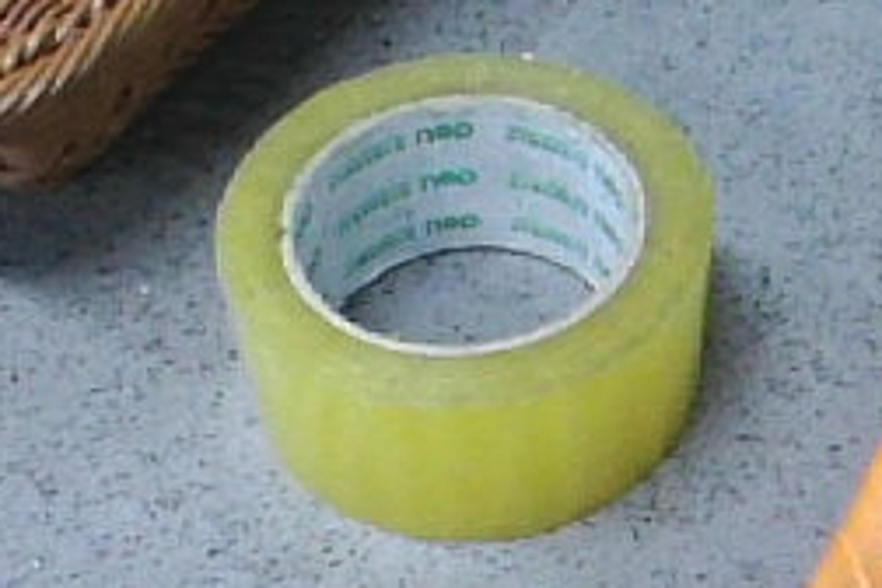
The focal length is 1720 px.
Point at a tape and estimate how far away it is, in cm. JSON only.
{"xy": [407, 162], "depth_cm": 41.9}
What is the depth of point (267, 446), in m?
0.41
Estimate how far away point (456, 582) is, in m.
0.39
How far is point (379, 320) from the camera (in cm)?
43.5
